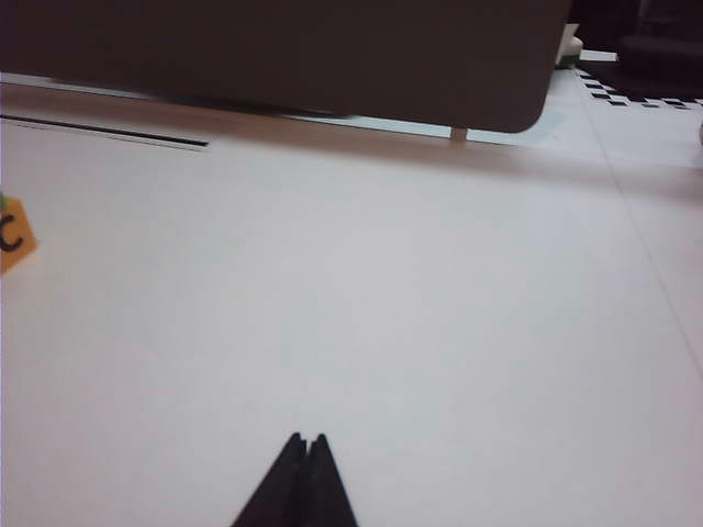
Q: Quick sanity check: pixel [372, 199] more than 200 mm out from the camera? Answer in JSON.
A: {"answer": true}
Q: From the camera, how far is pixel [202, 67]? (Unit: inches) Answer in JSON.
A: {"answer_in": 28}
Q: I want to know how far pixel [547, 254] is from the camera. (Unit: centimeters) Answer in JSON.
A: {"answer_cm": 49}
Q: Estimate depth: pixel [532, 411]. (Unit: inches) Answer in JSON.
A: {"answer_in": 13}
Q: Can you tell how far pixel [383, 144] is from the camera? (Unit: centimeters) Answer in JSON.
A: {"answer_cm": 69}
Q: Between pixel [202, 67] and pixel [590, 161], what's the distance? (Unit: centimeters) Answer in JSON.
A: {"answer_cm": 56}
